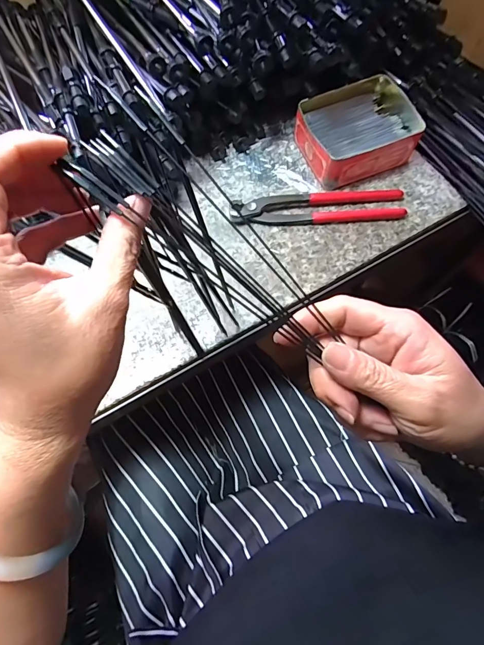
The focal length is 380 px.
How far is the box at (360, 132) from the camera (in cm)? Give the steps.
Edges: (300, 152), (417, 110)
Actual span ≈ 14.4 cm
Apparent span = √((417 - 300)² + (152 - 110)²) = 124 px
Depth = focal length × actual span / apparent span = 380 × 14.4 / 124 = 44.1 cm
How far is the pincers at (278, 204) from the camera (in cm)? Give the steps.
Edges: (230, 218), (405, 208)
Actual span ≈ 20.2 cm
Apparent span = √((405 - 230)² + (218 - 208)²) = 175 px
Depth = focal length × actual span / apparent span = 380 × 20.2 / 175 = 43.9 cm
